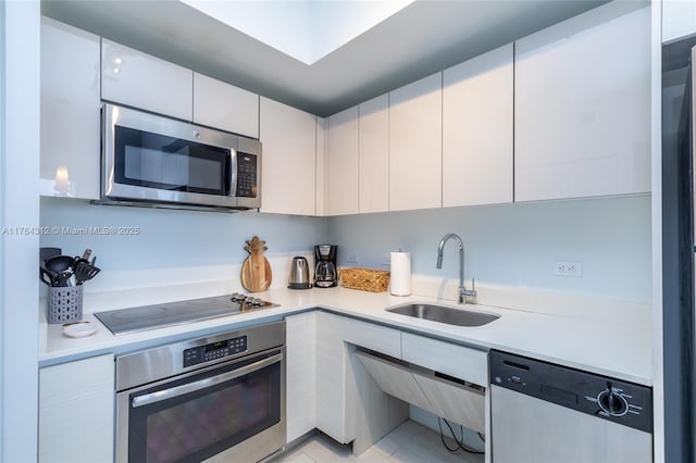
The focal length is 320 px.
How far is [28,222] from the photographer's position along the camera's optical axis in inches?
38.5

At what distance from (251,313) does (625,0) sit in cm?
194

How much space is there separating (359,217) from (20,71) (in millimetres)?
1886

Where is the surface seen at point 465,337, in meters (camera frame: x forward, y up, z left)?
(1.24, -0.41, -0.45)

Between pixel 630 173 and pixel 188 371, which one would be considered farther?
pixel 188 371

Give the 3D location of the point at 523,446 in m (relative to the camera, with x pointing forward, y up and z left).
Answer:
(1.11, -0.74, -0.61)

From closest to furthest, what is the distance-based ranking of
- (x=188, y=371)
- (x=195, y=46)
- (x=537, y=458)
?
(x=537, y=458) → (x=188, y=371) → (x=195, y=46)

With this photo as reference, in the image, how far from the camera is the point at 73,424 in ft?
3.56

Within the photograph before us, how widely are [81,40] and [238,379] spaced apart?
1601 millimetres

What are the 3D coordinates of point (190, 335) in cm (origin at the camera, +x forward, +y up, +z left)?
(137, -44, 67)

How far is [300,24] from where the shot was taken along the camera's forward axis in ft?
5.60

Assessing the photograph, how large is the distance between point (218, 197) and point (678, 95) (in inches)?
69.1

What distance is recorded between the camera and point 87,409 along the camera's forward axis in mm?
1111

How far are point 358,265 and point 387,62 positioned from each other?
1387mm

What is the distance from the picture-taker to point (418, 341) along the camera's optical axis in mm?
1396

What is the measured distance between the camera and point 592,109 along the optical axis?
121 cm

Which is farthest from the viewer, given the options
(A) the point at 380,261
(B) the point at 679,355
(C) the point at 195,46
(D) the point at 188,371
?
(A) the point at 380,261

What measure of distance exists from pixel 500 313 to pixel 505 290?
0.16 m

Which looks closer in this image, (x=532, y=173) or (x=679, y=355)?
(x=679, y=355)

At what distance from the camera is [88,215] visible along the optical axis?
62.6 inches

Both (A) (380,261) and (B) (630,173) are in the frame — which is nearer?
(B) (630,173)

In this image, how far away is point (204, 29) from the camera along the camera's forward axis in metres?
1.46

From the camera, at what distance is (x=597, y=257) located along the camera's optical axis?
4.75 feet
